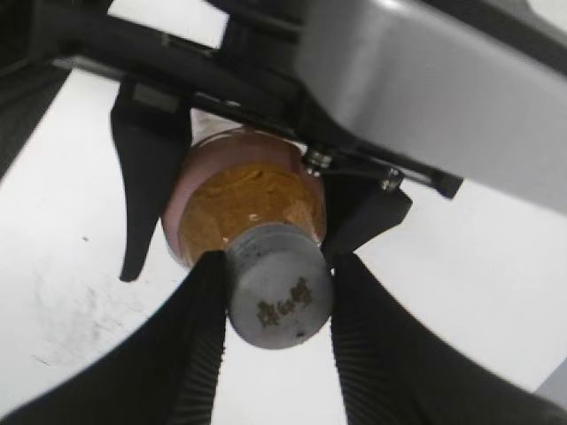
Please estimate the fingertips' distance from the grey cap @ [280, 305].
1.3 cm
